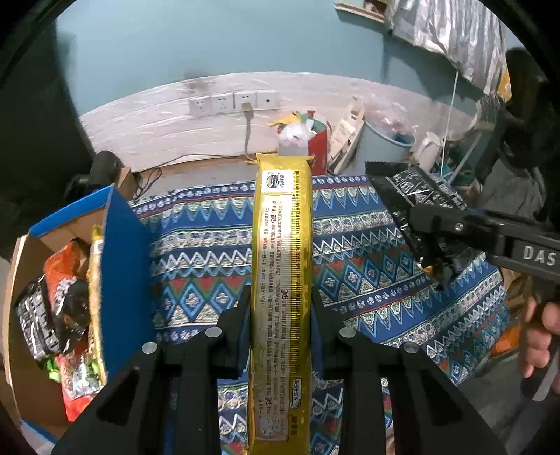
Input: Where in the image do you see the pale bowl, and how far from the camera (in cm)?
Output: No pale bowl in view, so I can't say.
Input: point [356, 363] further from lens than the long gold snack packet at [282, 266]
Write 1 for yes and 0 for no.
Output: 0
